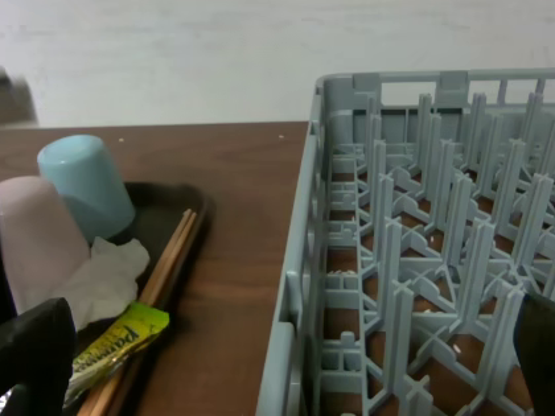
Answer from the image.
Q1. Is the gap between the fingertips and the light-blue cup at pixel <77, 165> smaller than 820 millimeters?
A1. yes

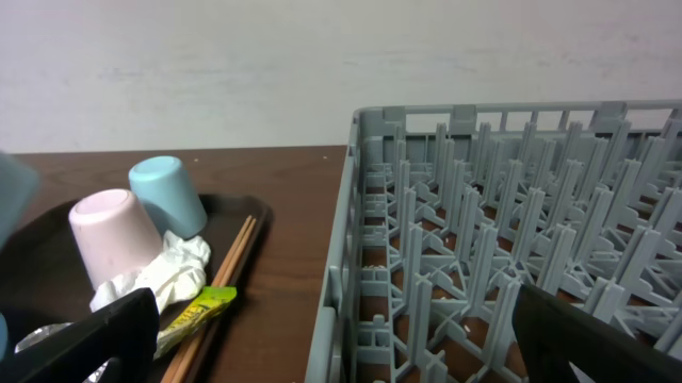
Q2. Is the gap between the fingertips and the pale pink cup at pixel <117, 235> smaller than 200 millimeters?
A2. no

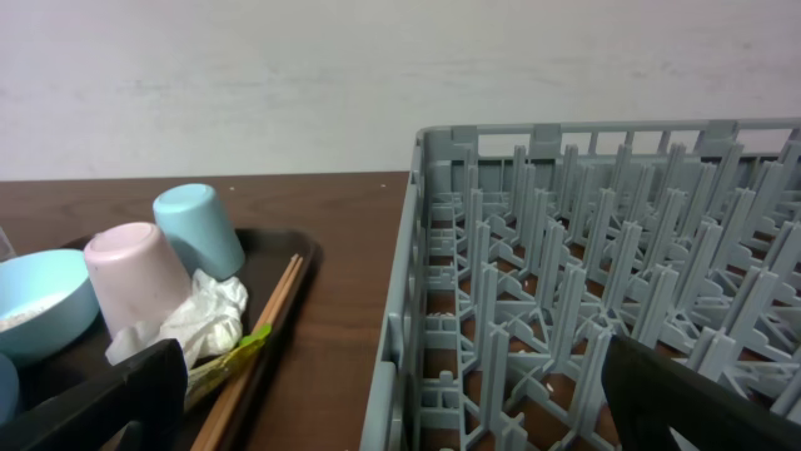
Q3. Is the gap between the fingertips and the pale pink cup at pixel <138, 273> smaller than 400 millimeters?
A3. yes

